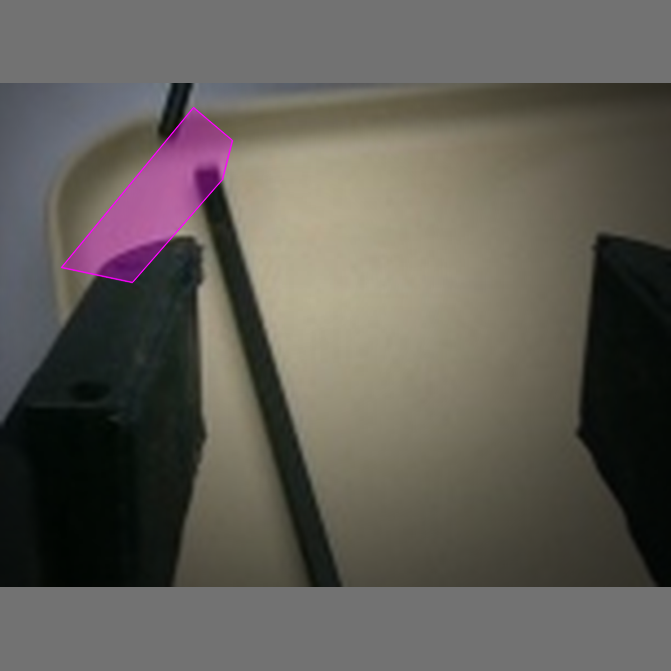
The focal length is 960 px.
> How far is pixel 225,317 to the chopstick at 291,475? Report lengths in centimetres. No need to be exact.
That's roughly 4 centimetres.
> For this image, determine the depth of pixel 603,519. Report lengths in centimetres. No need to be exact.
About 19 centimetres.
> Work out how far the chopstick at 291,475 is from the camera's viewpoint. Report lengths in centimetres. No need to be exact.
19 centimetres from the camera.
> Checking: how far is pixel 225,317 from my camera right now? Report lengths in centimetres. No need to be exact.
It's roughly 21 centimetres from the lens.
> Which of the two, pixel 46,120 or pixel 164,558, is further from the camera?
Pixel 46,120, I'd say.
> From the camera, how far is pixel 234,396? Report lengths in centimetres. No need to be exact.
It's 20 centimetres away.
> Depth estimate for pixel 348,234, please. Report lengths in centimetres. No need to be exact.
It's about 23 centimetres away.
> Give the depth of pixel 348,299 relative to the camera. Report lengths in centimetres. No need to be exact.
Estimated at 22 centimetres.
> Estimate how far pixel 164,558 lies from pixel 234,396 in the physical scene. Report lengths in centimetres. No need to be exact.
~12 centimetres
